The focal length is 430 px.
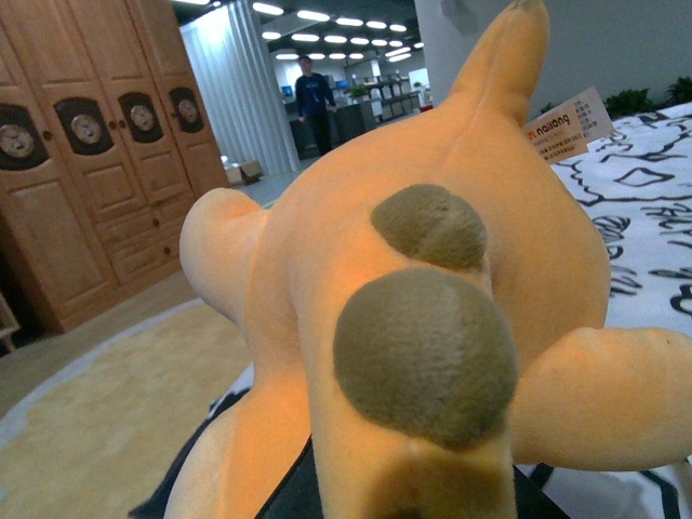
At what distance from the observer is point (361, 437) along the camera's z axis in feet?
0.207

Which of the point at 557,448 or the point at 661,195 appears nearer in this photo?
the point at 557,448

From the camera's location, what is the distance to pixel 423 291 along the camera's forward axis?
6.4 cm

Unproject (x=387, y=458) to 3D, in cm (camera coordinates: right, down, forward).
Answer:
(0.6, 2.8, 6.1)

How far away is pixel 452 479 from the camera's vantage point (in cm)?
5.9

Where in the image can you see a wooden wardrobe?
(97,162)

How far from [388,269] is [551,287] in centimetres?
6.3

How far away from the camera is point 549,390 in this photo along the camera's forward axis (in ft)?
0.347

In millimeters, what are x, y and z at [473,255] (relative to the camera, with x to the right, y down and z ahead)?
(21, -1, 70)

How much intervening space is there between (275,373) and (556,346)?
75 millimetres

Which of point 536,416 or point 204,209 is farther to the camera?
point 204,209

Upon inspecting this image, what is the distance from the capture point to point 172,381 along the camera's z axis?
1445mm

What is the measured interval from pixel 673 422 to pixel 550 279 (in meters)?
0.042

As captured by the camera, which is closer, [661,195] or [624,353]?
[624,353]

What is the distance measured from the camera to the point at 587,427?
10.3cm

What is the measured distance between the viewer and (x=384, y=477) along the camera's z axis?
0.198 ft

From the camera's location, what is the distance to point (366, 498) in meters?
0.061

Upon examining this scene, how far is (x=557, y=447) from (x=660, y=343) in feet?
0.125
